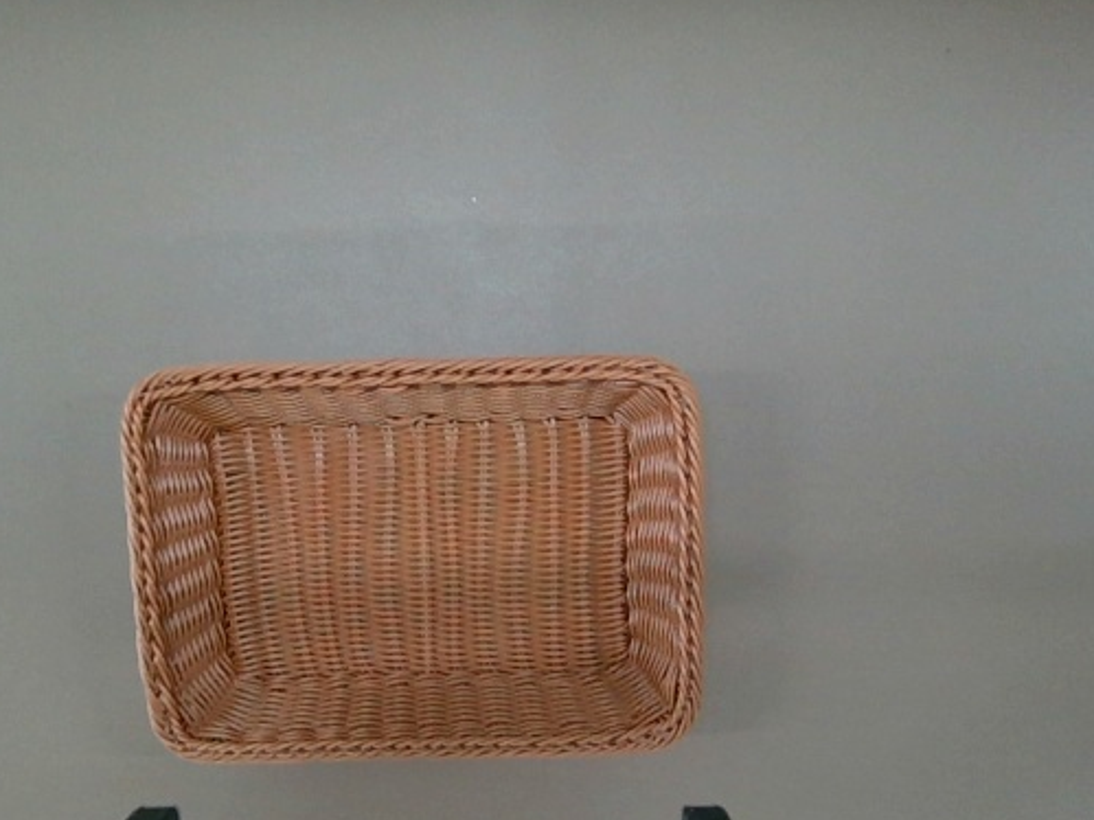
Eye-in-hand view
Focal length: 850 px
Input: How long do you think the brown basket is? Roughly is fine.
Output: 34 centimeters
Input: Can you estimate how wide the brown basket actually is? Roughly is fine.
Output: 23 centimeters
